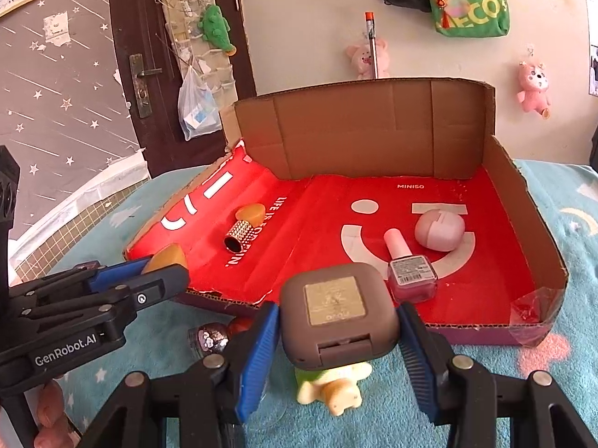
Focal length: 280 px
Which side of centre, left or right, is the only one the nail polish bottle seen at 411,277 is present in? right
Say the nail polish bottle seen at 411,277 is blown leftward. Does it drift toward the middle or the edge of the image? the middle
